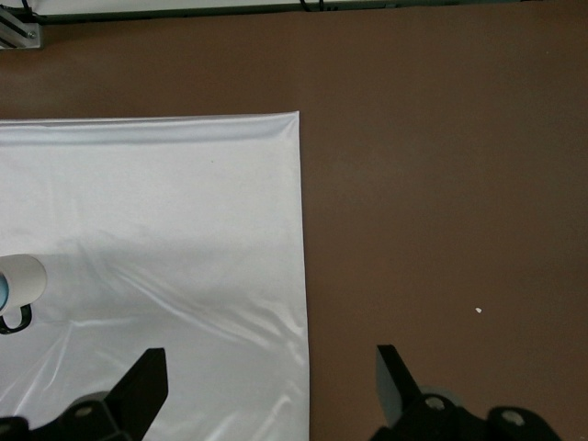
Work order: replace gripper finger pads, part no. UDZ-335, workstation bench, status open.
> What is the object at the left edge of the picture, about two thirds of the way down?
It looks like a white mug with a black handle and a blue inside, lying on its side.
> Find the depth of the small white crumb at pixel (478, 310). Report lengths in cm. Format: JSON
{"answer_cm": 52.1}
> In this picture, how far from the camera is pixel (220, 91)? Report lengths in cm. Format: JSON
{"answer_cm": 52.0}
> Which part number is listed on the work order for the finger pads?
The part number listed is UDZ-335.
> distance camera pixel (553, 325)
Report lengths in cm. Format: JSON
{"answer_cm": 52.5}
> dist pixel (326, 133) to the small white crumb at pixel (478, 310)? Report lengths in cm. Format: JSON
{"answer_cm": 34.2}
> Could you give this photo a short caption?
White cloth on a brown tabletop
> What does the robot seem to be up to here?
Possibly picking up a mug, though it's unclear
